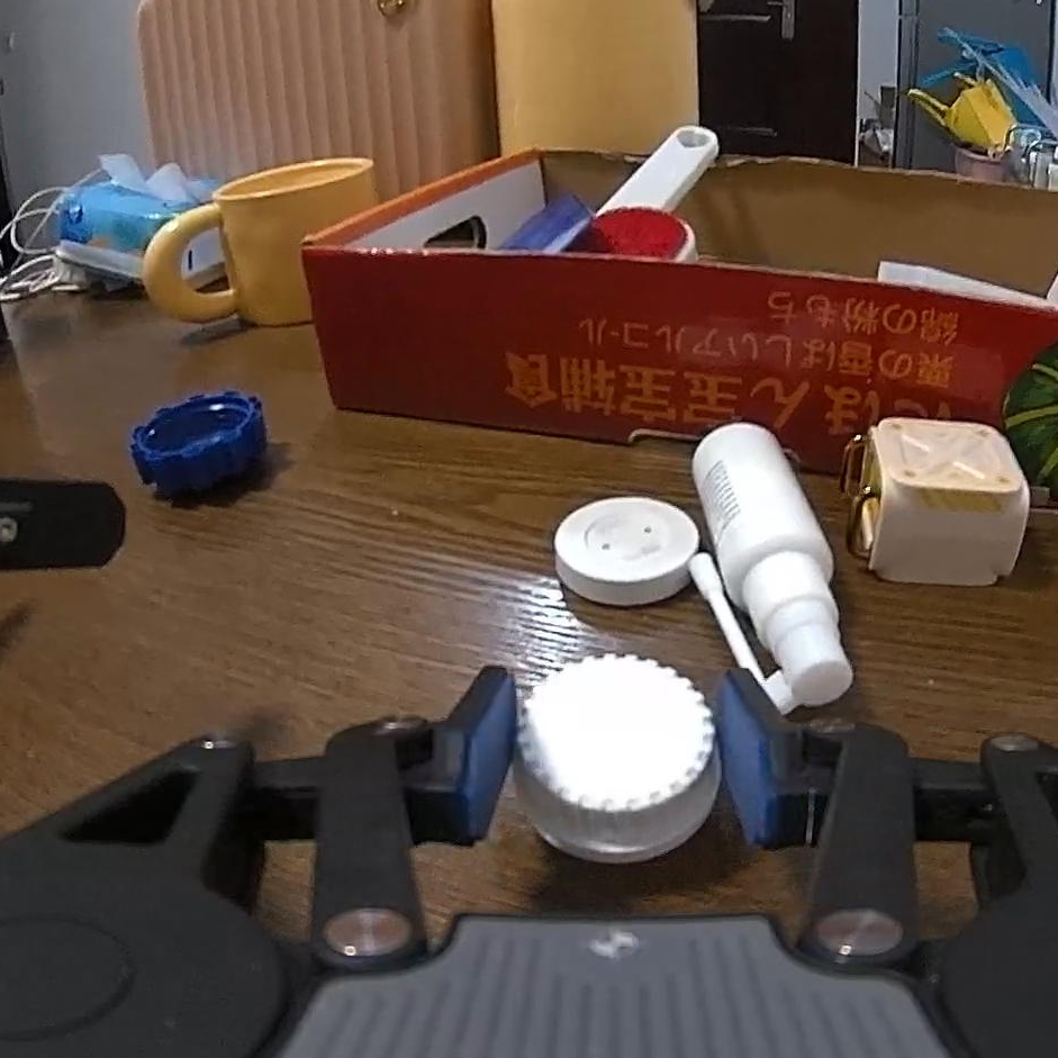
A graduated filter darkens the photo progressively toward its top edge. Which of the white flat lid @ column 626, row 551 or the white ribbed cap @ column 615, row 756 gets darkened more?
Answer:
the white flat lid
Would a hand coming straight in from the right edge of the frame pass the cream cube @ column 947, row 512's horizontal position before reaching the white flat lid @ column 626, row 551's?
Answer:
yes
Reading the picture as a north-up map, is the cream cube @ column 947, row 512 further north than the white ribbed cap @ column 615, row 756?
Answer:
yes
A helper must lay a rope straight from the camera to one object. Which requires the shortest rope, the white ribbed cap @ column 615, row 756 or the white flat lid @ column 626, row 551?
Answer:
the white ribbed cap
